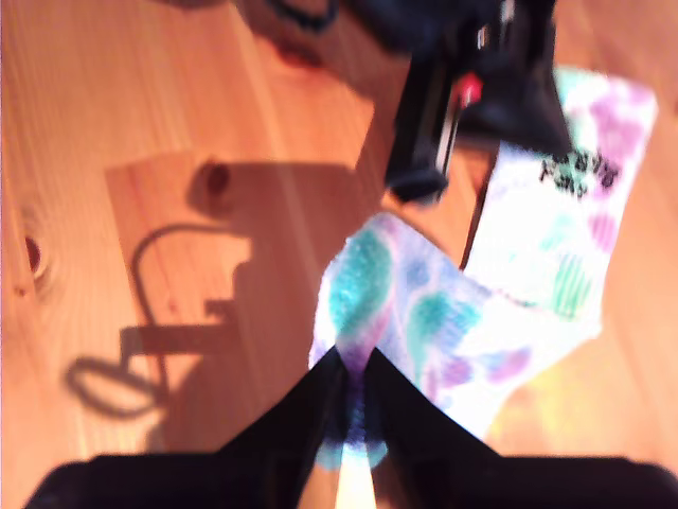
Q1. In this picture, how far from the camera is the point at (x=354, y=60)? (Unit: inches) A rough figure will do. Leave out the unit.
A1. 11

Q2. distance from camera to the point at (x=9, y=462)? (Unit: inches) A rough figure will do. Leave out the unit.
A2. 9

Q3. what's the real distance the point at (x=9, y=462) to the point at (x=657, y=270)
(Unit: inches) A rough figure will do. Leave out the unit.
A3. 13

